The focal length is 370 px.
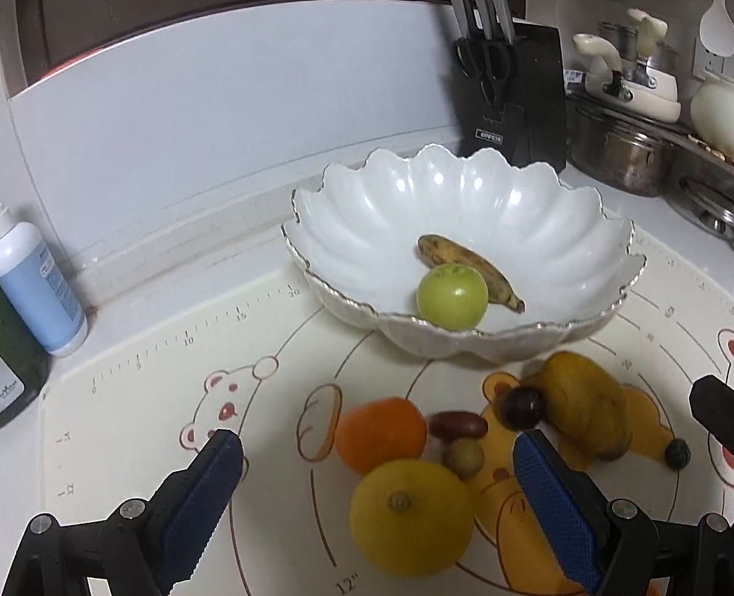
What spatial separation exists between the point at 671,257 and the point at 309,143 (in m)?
0.454

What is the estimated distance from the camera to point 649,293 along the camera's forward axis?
0.951 ft

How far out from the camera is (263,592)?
0.447 ft

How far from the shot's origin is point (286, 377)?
0.801ft

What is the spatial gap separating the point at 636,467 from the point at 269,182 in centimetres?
42.3

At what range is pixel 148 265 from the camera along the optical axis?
1.125 ft

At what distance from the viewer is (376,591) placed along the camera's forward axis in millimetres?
137

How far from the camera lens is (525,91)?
35.7 cm

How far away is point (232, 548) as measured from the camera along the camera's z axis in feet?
0.508

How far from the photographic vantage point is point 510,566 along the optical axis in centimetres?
13.9

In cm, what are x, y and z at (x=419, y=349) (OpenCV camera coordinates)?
(3.0, 2.9, 20.5)

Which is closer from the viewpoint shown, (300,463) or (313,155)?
(300,463)

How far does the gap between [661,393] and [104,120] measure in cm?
52.3

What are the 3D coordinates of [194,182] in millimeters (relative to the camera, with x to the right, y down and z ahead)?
(-179, -124, 344)

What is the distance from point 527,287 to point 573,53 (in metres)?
0.546

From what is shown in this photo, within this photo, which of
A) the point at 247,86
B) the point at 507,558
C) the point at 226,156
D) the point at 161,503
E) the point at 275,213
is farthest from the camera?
the point at 275,213

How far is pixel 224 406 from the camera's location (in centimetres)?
22.8

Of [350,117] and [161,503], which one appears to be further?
[350,117]

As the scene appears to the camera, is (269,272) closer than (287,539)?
No

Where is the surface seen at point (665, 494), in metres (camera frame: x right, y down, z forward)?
(0.185, 0.116, 0.148)

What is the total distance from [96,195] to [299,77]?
9.46 inches

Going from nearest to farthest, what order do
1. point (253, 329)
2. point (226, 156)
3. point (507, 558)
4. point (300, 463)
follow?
point (507, 558)
point (300, 463)
point (253, 329)
point (226, 156)

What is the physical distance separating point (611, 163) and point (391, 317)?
20.54 inches
